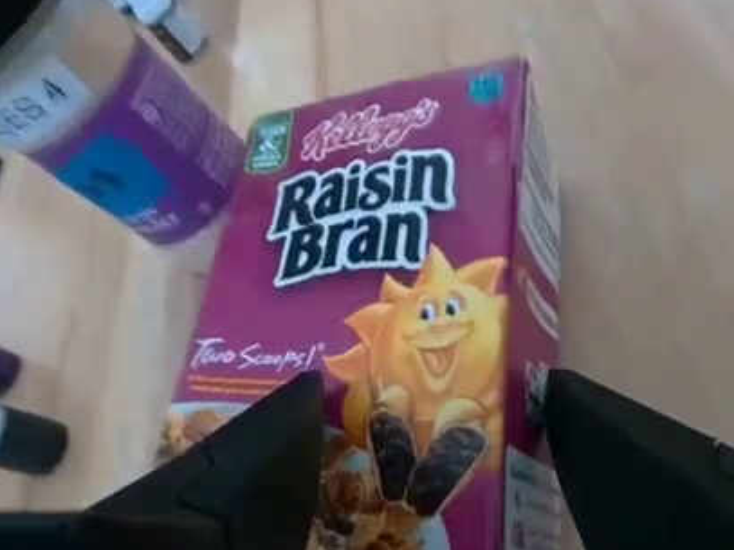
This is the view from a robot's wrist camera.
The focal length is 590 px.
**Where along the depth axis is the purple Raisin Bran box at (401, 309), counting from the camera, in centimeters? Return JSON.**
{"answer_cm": 10.5}

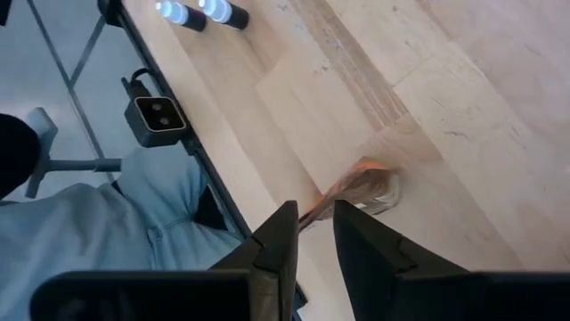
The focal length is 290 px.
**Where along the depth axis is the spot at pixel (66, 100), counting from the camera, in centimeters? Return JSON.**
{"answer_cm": 205.8}

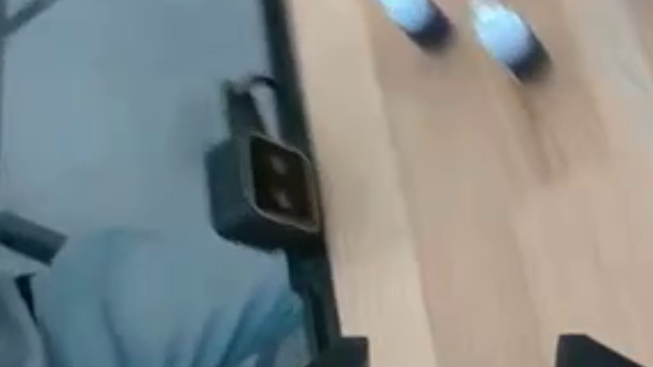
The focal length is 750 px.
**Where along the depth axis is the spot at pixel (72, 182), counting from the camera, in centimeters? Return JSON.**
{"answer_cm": 189.5}

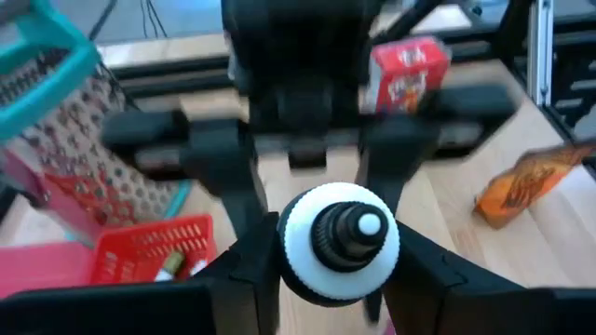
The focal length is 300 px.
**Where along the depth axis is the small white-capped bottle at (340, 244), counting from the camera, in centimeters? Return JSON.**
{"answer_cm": 6.5}

